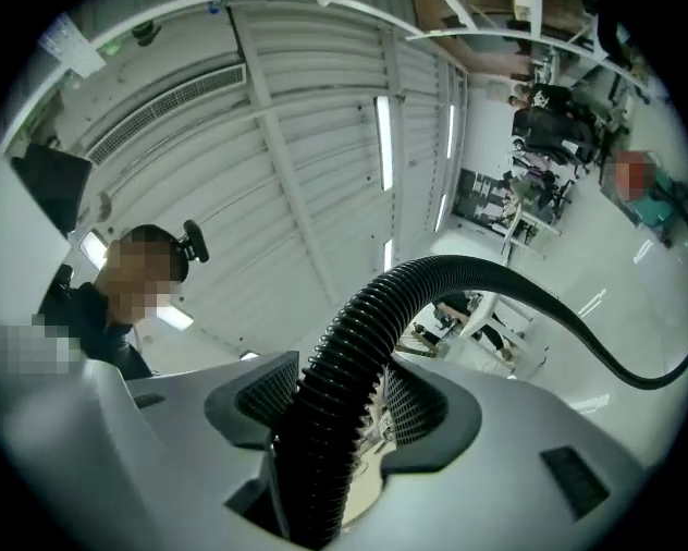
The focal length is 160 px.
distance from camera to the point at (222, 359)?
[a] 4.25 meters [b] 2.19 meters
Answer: [b]
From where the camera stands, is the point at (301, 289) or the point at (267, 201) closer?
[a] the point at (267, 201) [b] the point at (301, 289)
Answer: [a]
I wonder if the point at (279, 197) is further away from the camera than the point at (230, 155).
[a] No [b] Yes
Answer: [b]
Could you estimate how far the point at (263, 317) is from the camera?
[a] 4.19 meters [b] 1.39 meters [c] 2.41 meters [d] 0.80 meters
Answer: [c]
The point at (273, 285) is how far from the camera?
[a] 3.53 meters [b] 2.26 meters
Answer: [b]
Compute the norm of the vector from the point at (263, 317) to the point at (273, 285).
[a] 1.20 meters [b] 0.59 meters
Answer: [b]
